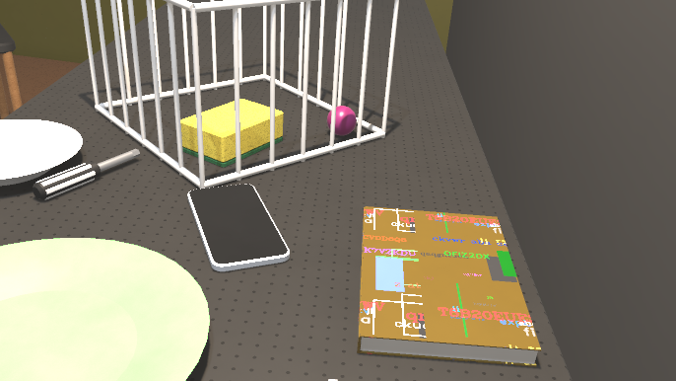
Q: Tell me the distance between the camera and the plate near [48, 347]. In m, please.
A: 0.455 meters
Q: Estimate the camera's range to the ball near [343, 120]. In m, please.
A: 0.824 meters
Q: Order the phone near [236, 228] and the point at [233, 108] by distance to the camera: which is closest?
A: the phone near [236, 228]
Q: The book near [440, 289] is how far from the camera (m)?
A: 0.523 meters
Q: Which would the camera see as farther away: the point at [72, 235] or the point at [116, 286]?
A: the point at [72, 235]
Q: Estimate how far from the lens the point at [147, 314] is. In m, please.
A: 0.489 meters
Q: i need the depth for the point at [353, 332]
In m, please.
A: 0.495 meters
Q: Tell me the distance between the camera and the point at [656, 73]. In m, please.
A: 0.544 meters
